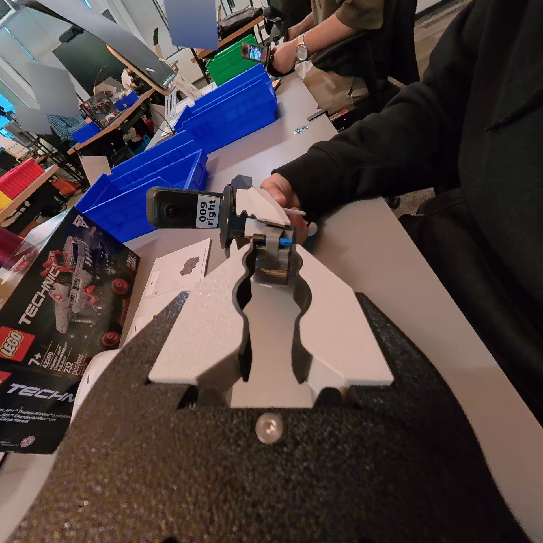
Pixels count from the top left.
The direct distance between the black sleeve seen at 411,147 and the blue pin seen at 283,241 works out to 10.2 inches.
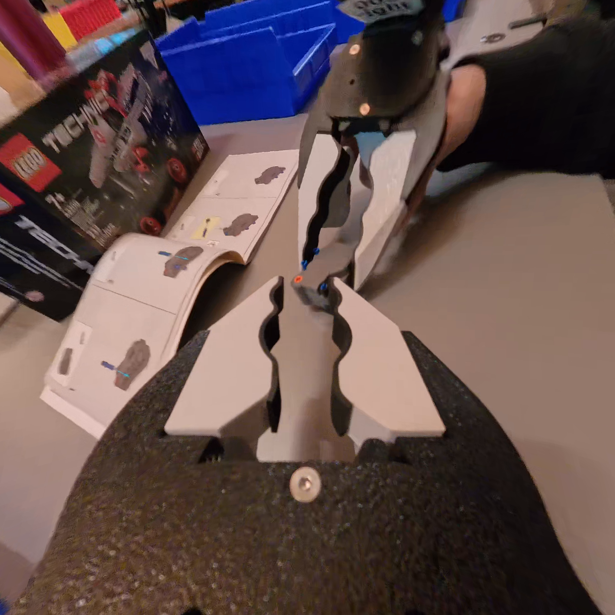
The direct distance between the grey table seen at 499,299 and the open instruction booklet seen at 160,299 works out to 10.1 inches.
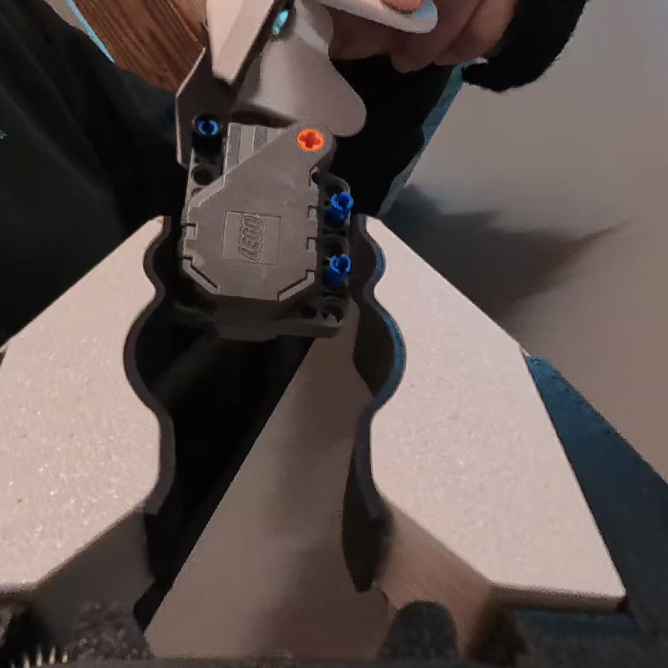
The direct distance between point 117,451 and point 69,322 works out to 1.1 inches.
